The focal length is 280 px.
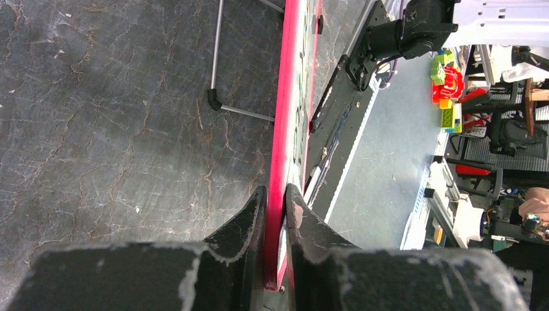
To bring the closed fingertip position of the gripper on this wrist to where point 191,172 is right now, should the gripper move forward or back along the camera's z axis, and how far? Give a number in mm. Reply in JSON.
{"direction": "forward", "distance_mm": 164}

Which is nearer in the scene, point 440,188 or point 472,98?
point 440,188

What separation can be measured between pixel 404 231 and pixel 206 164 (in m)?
0.598

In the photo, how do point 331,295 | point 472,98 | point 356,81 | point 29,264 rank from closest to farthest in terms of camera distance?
point 331,295
point 29,264
point 356,81
point 472,98

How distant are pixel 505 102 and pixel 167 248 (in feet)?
12.945

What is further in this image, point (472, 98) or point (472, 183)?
point (472, 183)

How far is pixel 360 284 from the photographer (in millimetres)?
32

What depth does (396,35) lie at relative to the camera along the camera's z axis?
0.493 metres

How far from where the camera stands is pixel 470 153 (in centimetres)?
405.1

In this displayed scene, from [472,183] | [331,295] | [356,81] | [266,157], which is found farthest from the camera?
[472,183]

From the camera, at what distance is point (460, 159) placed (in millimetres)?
4042

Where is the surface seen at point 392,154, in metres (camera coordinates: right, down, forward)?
(0.266, -0.004, 0.652)

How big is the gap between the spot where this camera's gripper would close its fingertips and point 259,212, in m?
0.042

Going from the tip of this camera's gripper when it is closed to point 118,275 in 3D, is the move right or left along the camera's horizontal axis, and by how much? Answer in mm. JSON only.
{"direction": "left", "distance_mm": 17}

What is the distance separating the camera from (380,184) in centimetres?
61.7

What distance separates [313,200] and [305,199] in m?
0.020

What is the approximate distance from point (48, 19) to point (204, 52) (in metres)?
0.139

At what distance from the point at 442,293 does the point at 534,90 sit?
12.374 feet

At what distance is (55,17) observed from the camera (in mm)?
226

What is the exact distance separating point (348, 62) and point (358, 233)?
33.1 cm

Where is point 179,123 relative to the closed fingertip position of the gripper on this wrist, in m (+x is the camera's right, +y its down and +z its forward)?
(-0.105, -0.054, 0.151)

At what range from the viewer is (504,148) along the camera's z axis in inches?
141.21

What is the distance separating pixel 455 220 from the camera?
96.6 centimetres

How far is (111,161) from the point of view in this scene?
258 mm

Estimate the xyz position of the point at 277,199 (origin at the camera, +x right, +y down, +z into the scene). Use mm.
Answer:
(-1, 18, 113)

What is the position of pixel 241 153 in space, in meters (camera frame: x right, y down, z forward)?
(-0.047, -0.003, 0.359)

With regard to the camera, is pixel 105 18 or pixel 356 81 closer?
pixel 105 18
